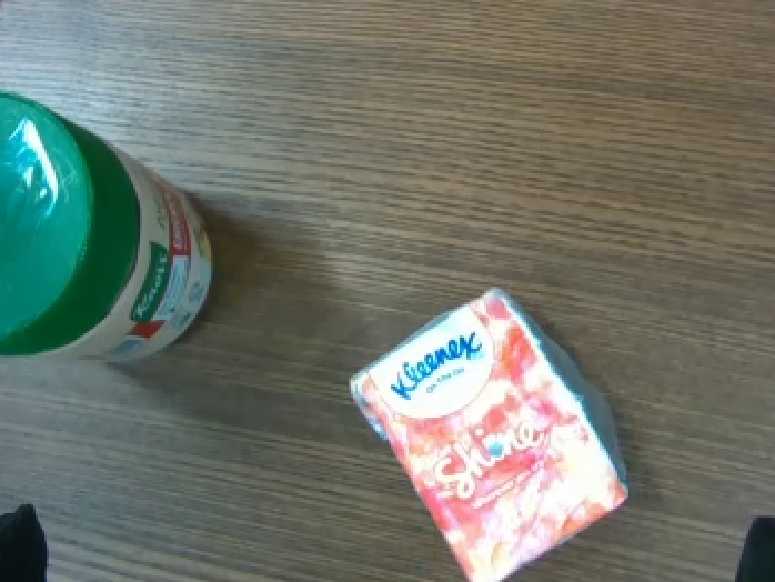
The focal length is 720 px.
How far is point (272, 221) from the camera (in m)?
0.253
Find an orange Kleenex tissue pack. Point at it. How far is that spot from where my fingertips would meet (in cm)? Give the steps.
Where the fingertips would meet: pixel (388, 551), depth ≈ 9.5 cm
Orange Kleenex tissue pack: pixel (478, 400), depth ≈ 21.1 cm
Ahead = object depth − fingertip depth = 21.1 − 9.5 = 11.6 cm
Right of the fingertips ≈ 2.6 cm
Down from the fingertips ≈ -0.2 cm
Total distance = √(ahead² + right² + down²) = √(11.6² + 2.6² + (-0.2)²) = 11.9 cm
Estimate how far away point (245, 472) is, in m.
0.243
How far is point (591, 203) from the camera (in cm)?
24.1
